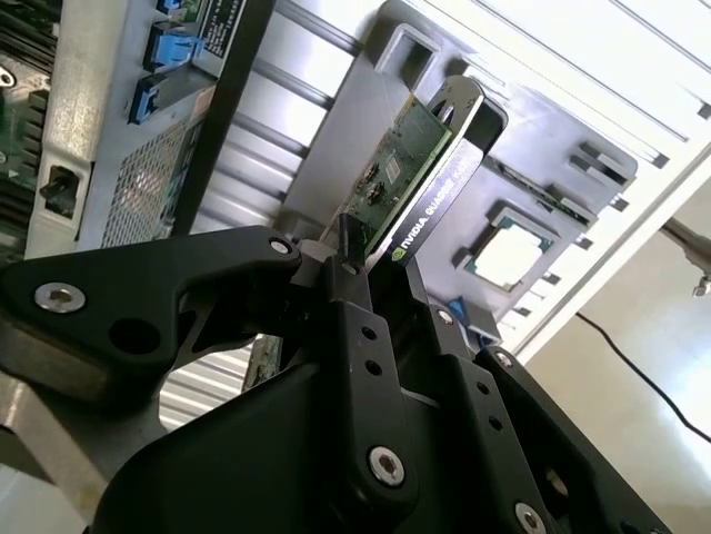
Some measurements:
Point (500,402) and the gpu @ (413,177) are 65 millimeters apart.
The range from the camera to point (72,319) is 63 millimeters.
Looking through the camera, the gpu @ (413,177) is about 126 millimeters away.
